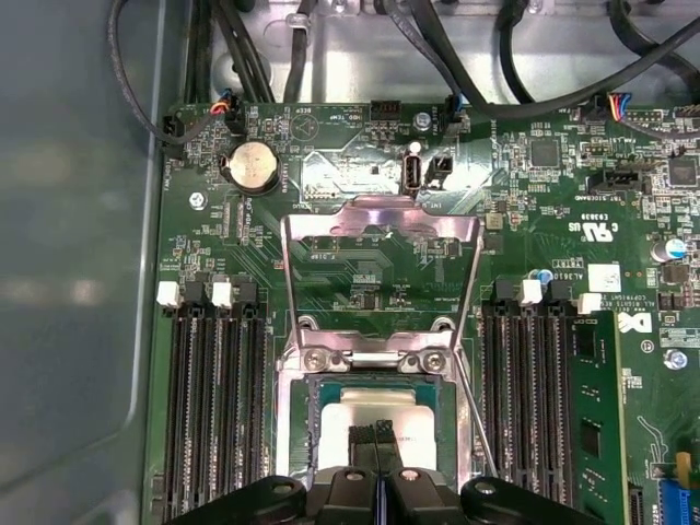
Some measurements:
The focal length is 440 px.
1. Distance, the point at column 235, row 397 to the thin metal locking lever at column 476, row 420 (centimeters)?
9.5 cm.
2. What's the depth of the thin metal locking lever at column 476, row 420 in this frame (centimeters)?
16.8 cm.
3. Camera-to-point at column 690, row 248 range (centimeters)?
17.8 cm.
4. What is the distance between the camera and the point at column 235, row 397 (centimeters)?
17.1 cm.
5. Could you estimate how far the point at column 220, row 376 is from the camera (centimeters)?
17.2 cm.
